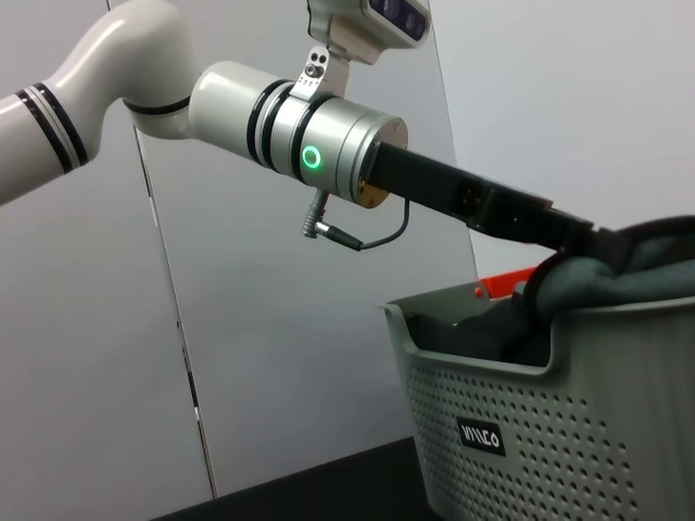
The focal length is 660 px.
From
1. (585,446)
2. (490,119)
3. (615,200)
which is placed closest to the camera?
(585,446)

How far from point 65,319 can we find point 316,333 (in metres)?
0.286

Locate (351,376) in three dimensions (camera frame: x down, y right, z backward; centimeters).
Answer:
(14.6, -0.5, -84.0)

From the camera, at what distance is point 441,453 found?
0.527 metres

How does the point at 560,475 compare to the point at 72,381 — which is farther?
the point at 72,381

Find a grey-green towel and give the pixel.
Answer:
(641,266)

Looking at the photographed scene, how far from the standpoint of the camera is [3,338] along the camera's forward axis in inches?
26.74

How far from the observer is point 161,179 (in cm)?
75.0

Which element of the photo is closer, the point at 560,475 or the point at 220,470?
the point at 560,475

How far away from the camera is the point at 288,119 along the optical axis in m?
0.407

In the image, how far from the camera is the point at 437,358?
486 millimetres

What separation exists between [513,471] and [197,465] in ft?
1.454

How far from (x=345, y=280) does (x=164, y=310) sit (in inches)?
9.00

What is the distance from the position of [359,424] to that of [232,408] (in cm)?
16.9

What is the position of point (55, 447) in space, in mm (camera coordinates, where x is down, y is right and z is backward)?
(194, -312, -694)

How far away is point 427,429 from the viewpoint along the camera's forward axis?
0.545 meters

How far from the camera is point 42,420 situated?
690 millimetres

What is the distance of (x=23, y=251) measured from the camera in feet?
2.263
